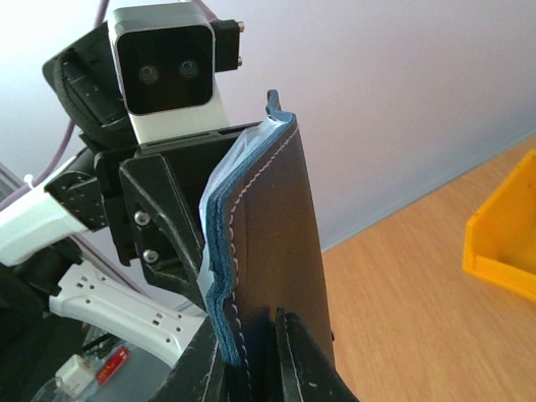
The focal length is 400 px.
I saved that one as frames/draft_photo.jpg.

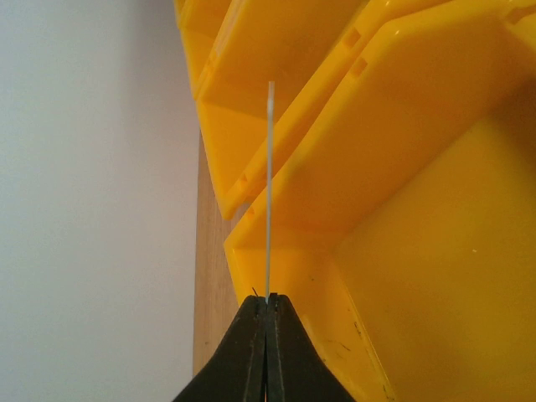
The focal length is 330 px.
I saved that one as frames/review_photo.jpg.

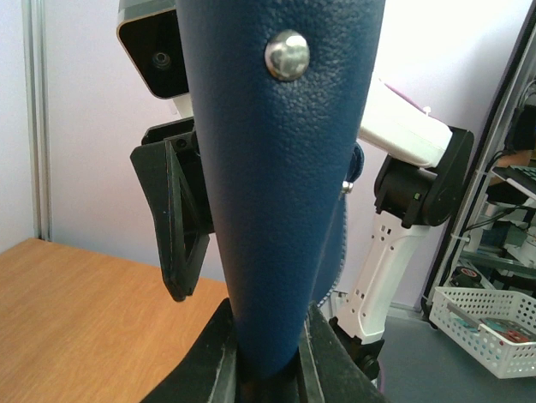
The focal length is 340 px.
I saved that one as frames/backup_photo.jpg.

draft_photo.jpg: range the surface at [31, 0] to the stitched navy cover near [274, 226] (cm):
66.6
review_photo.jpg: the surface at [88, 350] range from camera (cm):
35.0
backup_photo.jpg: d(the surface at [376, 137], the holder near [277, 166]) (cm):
31.6
